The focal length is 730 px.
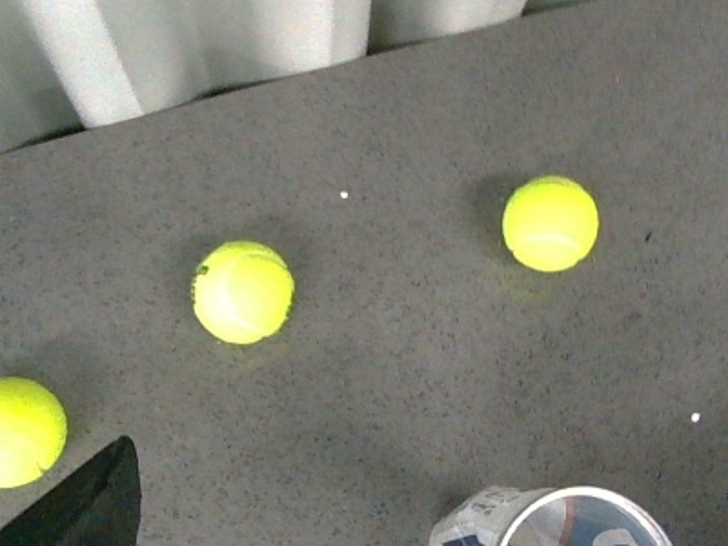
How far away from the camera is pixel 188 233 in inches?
20.74

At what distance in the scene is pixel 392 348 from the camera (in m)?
0.502

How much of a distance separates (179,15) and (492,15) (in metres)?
0.257

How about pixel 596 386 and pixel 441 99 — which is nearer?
pixel 596 386

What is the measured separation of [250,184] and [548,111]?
0.816 feet

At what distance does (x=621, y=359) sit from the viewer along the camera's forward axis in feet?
1.674

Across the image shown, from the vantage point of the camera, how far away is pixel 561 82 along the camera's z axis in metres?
0.610

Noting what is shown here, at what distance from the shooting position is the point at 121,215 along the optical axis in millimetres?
529

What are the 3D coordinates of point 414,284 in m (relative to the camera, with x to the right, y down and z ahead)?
(0.036, 0.009, 0.524)

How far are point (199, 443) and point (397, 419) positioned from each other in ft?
0.428

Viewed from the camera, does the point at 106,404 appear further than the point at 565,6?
No

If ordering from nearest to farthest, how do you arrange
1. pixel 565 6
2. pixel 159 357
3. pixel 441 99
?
1. pixel 159 357
2. pixel 441 99
3. pixel 565 6

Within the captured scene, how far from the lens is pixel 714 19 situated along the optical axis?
0.652 m

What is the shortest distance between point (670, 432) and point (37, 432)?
0.406 m

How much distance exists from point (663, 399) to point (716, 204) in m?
0.173

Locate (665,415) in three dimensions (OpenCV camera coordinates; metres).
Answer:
(0.207, 0.098, 0.495)

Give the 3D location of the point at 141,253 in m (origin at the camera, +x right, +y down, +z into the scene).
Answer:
(-0.159, -0.013, 0.517)

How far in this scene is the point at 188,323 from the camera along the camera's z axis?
498 mm

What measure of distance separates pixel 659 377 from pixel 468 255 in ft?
0.524

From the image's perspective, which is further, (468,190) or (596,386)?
(468,190)

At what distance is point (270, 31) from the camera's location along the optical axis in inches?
21.26

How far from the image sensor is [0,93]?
1.677 feet

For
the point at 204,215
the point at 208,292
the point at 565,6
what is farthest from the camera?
the point at 565,6
